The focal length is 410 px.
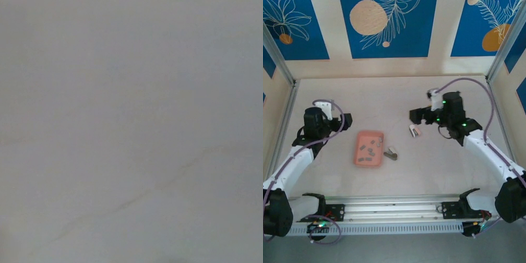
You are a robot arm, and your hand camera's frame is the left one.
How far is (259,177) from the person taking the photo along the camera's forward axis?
346 millimetres

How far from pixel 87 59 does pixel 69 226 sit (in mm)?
192

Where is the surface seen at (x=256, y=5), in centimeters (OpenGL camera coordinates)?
(12.5, 12.8, -44.8)

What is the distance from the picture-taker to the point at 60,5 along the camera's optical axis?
0.510 m

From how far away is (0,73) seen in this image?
0.465m

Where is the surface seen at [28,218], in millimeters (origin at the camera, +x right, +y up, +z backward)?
(-92, -78, -357)

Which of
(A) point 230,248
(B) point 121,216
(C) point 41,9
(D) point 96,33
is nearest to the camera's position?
(A) point 230,248

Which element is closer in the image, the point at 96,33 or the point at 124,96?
the point at 124,96

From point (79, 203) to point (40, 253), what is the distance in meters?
0.055

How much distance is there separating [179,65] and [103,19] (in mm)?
118

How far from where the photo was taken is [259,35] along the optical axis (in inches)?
16.73

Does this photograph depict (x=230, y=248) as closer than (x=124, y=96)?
Yes

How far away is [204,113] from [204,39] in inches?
3.59

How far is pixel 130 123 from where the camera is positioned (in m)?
0.395

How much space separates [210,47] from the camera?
42.8cm

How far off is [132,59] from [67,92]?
76mm

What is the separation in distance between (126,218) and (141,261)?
0.037 meters

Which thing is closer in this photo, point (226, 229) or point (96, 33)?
point (226, 229)

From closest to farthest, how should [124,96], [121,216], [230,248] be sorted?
[230,248] < [121,216] < [124,96]

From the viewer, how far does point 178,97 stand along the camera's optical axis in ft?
1.316

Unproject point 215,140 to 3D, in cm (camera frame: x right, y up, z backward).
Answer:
(7.0, -0.8, -37.0)

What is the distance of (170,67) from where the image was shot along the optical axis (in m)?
0.423

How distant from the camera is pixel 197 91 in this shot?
402 mm
